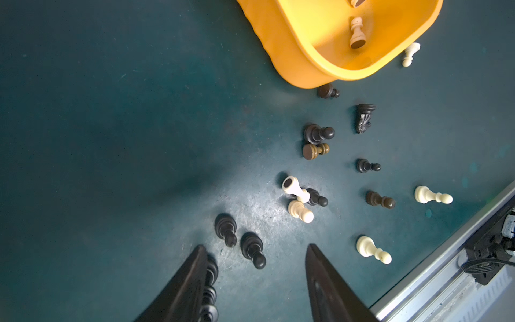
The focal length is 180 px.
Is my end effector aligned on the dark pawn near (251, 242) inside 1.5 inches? No.
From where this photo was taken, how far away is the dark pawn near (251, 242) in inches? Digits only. 6.5
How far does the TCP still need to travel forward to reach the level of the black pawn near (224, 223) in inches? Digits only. 2.2
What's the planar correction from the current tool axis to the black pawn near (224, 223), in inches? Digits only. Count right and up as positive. (-1.1, -1.3)
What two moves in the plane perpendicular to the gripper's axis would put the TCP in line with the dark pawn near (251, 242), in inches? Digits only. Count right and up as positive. (-0.2, -2.1)
